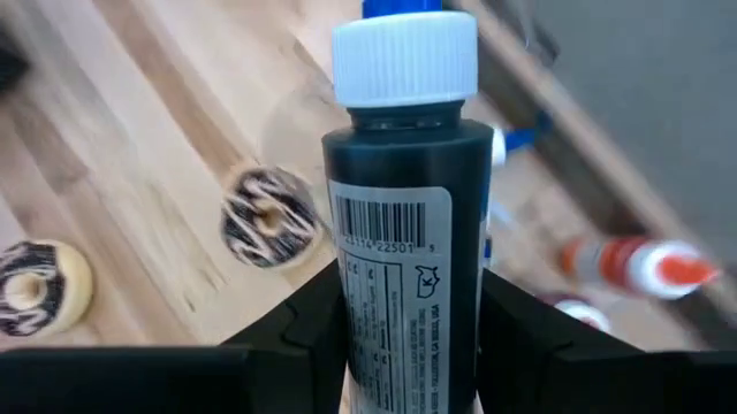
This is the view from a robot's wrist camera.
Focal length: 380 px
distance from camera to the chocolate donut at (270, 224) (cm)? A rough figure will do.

28 cm or so.

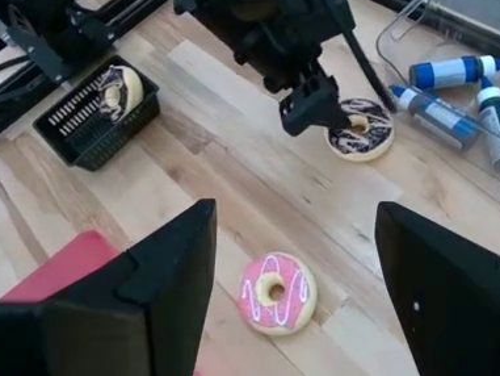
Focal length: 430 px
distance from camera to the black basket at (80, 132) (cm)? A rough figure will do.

63 cm or so.

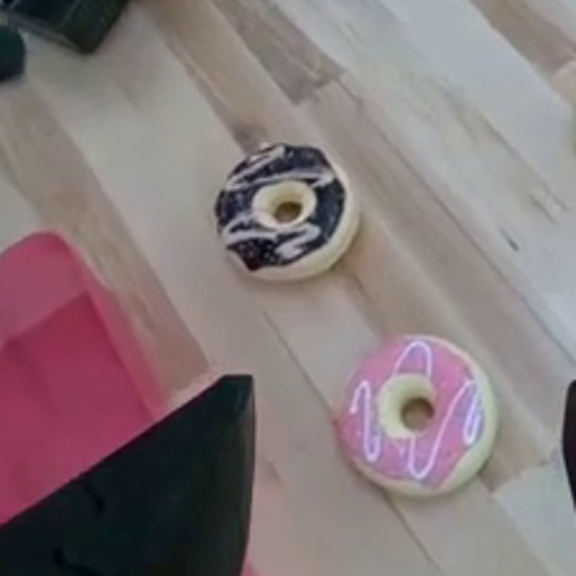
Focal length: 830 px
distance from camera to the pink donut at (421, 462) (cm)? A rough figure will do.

41 cm or so.

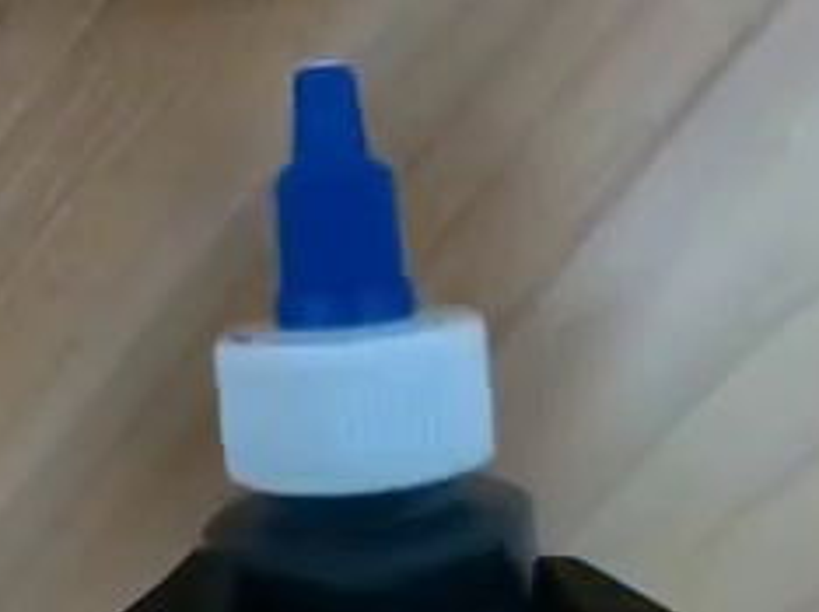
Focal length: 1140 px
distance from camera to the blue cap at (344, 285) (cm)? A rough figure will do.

11 cm or so.

